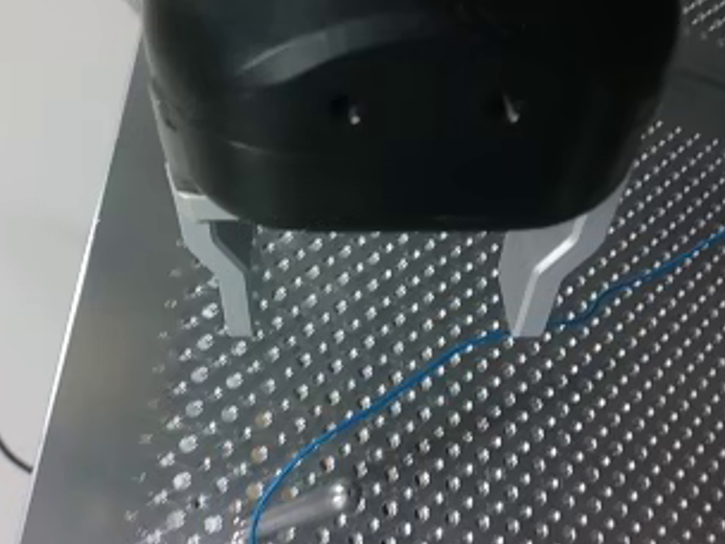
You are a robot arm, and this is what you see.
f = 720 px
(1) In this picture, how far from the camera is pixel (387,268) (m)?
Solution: approx. 0.478 m
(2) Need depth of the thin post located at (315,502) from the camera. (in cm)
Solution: approx. 40.1 cm
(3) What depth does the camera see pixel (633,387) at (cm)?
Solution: approx. 51.3 cm
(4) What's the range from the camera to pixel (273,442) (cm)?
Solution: approx. 40.5 cm
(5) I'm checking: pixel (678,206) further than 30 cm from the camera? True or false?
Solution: true
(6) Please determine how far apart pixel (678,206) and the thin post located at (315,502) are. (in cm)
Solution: approx. 39.0 cm
